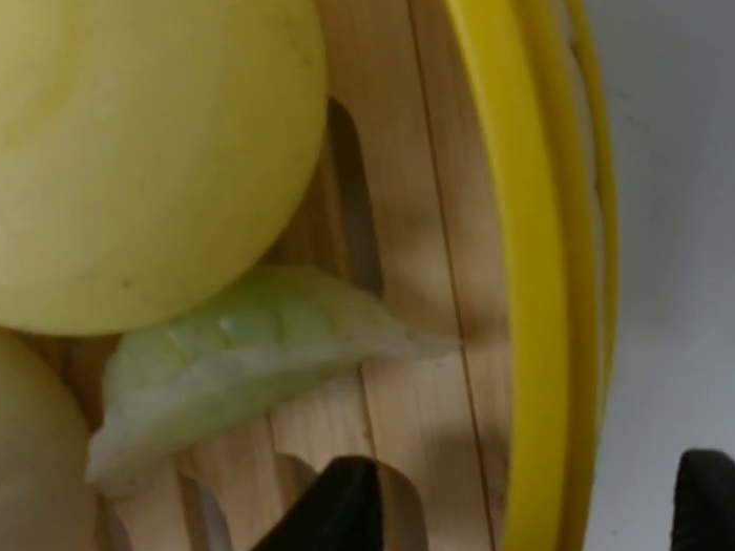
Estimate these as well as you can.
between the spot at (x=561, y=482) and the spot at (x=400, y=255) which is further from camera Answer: spot at (x=400, y=255)
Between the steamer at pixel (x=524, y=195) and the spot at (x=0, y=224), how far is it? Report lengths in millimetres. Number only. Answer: 48
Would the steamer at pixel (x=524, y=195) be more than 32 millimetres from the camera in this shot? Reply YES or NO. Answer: YES
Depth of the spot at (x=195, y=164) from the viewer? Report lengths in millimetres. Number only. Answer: 90
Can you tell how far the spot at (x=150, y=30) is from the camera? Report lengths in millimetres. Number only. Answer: 87
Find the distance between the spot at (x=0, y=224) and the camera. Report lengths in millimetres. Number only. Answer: 90
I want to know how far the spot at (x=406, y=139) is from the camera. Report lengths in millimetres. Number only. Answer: 110
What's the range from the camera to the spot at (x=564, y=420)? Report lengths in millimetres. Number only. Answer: 75
